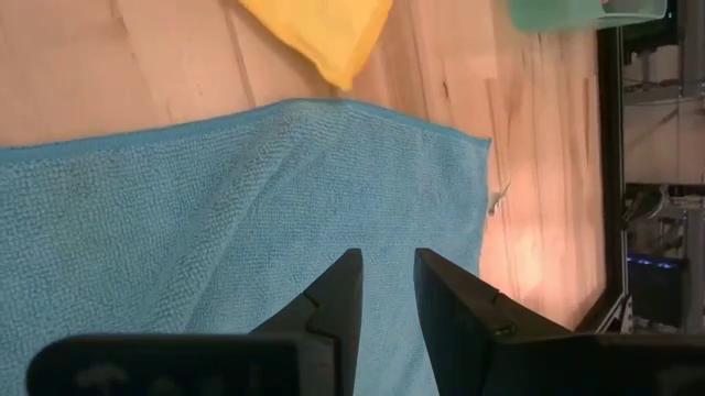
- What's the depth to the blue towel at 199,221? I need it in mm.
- 156 mm.
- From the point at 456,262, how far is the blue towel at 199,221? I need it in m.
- 0.193 m.
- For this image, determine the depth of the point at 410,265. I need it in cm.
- 24.3 cm.
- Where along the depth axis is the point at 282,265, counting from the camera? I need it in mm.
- 182 mm.
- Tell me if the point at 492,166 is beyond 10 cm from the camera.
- Yes.
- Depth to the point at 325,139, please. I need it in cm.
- 19.5 cm.
